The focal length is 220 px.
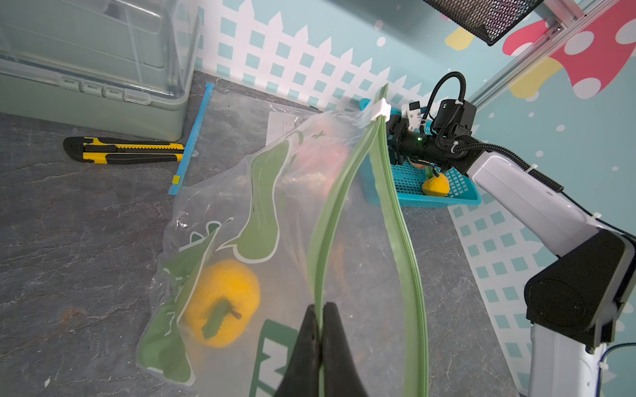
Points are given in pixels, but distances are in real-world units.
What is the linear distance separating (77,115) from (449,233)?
821mm

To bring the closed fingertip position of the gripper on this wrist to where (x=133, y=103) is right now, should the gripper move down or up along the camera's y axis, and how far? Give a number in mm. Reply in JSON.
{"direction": "up", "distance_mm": 159}

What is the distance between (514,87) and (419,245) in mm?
521

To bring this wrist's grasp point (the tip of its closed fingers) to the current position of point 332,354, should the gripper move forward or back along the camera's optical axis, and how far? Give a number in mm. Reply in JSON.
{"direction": "back", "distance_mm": 28}

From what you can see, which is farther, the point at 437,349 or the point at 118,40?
the point at 437,349

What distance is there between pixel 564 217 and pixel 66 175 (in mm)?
665

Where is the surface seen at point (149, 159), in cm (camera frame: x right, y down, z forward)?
(-27.5, -4.8, 35.6)

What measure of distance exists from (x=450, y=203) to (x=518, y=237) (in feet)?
0.760

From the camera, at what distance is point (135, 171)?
347mm

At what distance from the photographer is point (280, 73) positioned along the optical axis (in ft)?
1.856

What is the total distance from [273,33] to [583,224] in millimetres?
599

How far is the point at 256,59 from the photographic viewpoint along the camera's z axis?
20.81 inches

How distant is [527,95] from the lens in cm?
61.5

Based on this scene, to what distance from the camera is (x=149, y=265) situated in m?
0.305

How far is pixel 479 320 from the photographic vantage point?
54.8 centimetres

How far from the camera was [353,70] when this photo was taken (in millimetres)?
588

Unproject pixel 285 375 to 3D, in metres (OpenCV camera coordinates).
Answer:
(-0.010, 0.048, 0.063)

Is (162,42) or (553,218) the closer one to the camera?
(162,42)

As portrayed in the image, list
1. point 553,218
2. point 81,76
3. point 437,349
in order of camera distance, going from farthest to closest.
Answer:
point 437,349
point 553,218
point 81,76

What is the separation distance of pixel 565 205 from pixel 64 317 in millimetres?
616

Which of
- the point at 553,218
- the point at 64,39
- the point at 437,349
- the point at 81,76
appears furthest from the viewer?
the point at 437,349

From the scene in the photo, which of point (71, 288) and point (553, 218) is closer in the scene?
point (71, 288)

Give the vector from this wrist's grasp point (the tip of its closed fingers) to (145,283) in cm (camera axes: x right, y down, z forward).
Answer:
(-23.3, 6.3, 20.0)

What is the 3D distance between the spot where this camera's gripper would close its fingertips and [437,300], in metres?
0.534

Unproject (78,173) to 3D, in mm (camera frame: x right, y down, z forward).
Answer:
(-342, -24, 313)

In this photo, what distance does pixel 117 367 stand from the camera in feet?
0.826

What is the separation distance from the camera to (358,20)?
0.491 metres
